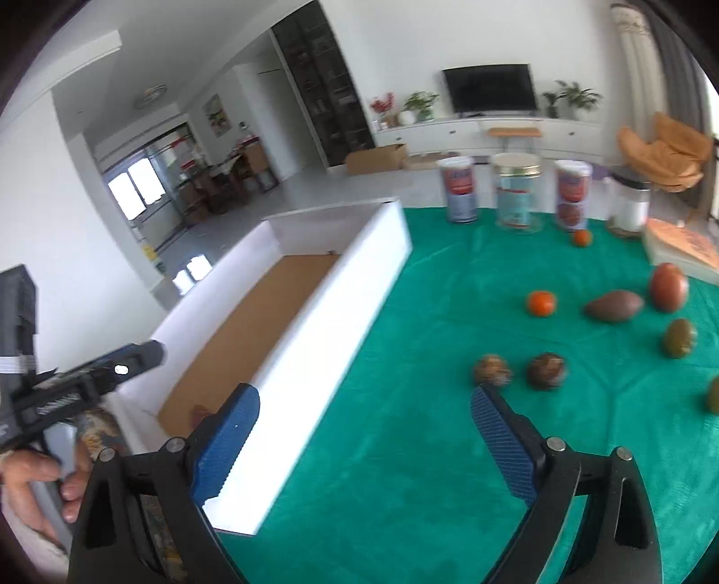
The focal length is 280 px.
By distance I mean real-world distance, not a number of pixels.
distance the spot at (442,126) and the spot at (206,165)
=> Roughly 432.9 cm.
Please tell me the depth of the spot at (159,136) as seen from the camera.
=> Roughly 330.6 cm.
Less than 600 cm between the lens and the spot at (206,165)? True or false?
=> True.
